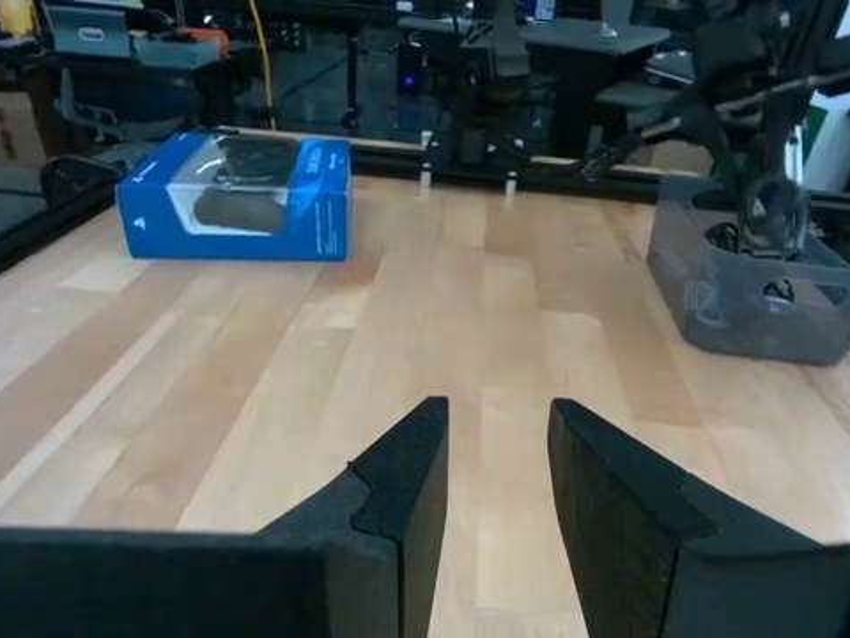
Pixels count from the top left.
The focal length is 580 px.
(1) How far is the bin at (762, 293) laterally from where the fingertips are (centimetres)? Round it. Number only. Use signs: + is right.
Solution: 21
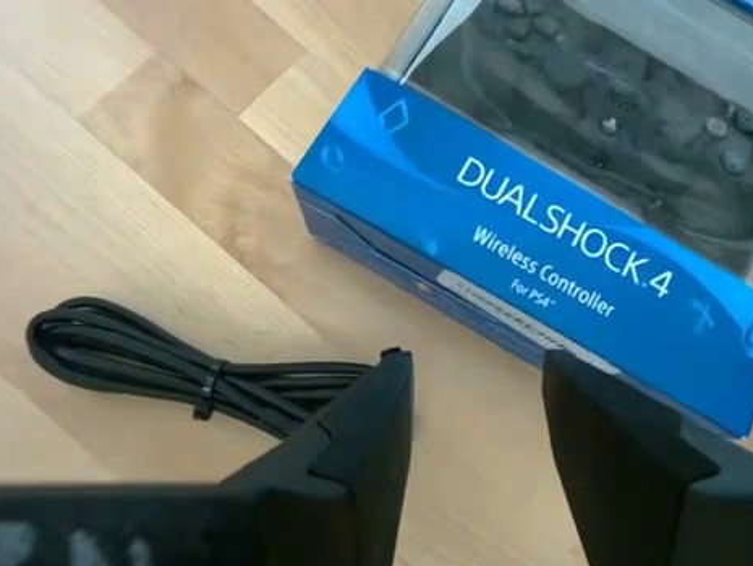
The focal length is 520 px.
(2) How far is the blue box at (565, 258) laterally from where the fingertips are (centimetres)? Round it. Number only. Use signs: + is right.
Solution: 3
